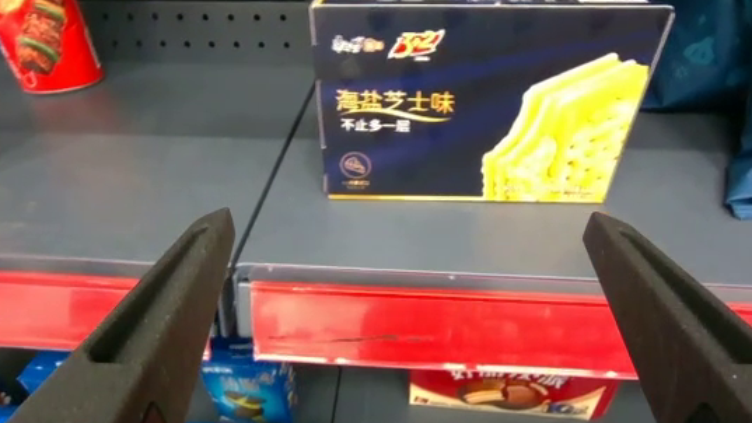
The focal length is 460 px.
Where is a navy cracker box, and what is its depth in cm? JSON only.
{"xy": [483, 83], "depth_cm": 22.8}
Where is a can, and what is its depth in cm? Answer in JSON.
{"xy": [32, 16], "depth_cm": 35.8}
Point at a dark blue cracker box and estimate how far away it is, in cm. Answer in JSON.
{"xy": [249, 385], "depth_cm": 54.1}
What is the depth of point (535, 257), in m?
0.235
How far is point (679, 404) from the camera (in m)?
0.083
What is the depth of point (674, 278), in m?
0.095
